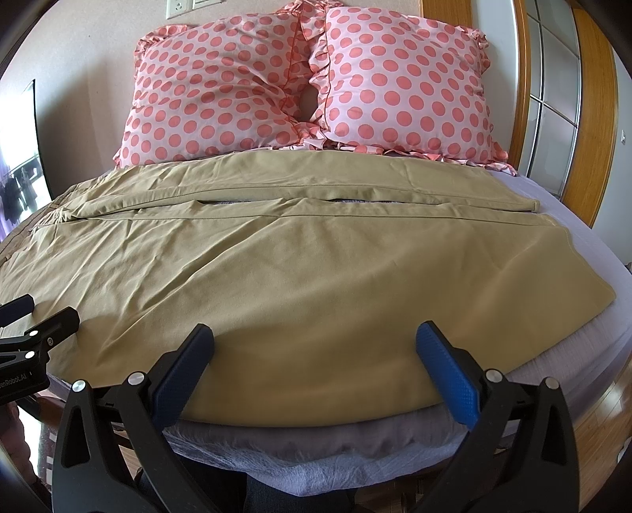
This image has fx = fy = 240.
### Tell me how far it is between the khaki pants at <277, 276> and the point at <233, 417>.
0.09 meters

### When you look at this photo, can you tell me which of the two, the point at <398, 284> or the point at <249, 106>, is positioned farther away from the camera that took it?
the point at <249, 106>

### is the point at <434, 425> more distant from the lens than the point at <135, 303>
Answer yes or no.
no

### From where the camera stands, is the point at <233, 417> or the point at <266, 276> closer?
the point at <233, 417>

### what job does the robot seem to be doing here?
It looks like it's folding or straightening a tan garment, probably pants.

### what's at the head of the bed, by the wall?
Two pink pillows with red polka dots are on the bed next to the wall.

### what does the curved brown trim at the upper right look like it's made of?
Wood, or a wood-look finish

